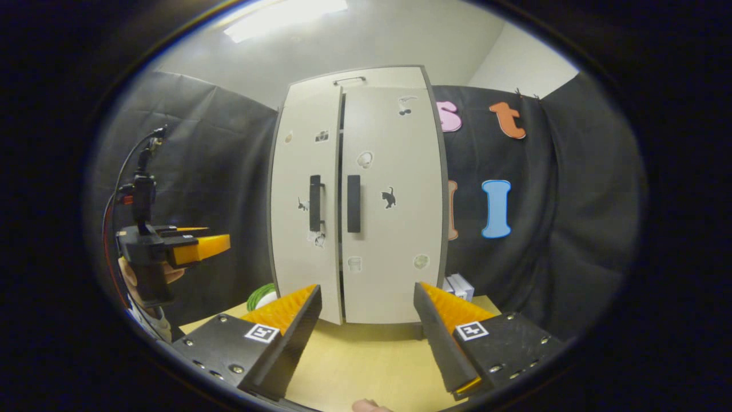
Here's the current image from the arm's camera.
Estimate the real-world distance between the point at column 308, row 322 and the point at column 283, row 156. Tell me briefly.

approx 56.4 cm

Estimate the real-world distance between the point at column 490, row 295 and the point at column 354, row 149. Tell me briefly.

approx 105.1 cm

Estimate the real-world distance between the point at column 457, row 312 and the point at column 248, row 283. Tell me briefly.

approx 129.9 cm

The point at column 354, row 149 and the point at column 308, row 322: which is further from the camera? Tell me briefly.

My answer is the point at column 354, row 149.

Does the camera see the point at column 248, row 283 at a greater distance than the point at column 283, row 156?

yes

